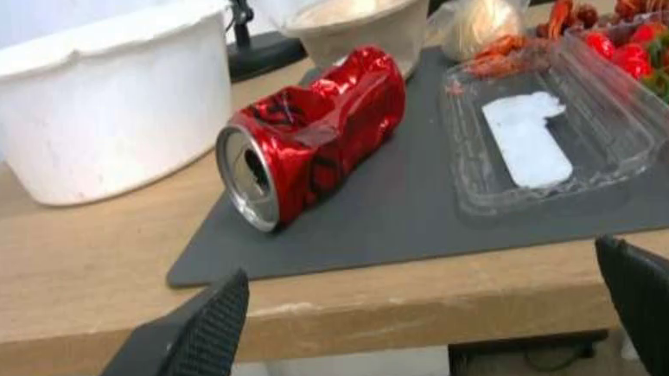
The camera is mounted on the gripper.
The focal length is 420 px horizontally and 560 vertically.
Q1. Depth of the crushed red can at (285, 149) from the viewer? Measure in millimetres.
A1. about 245 millimetres

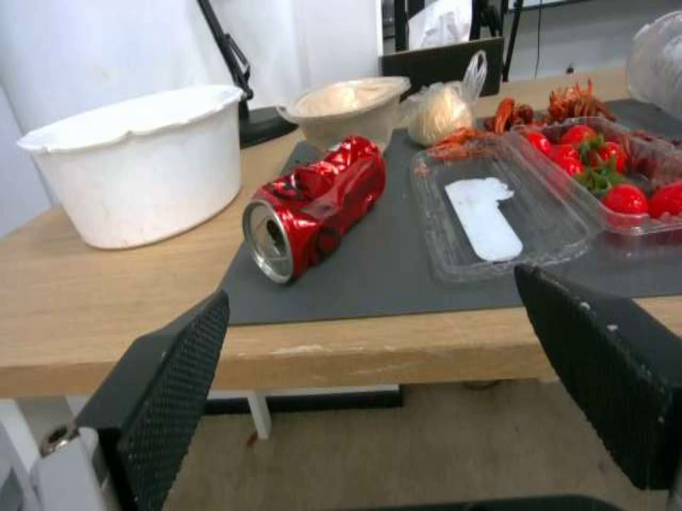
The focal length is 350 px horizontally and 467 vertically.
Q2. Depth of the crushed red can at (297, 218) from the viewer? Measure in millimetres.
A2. about 257 millimetres

